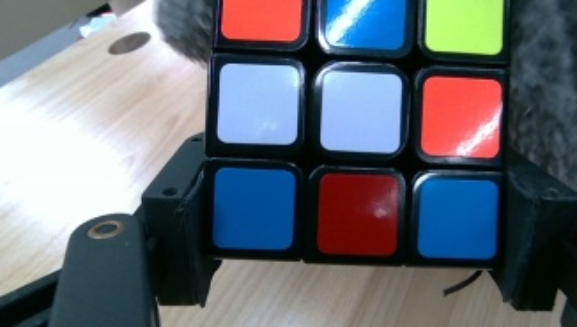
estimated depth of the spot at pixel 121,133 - 0.311m.
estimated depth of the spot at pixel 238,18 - 0.080m.
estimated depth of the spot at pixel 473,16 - 0.077m.
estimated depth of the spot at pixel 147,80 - 0.365m.
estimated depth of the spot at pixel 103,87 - 0.373m.
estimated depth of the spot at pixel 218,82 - 0.081m.
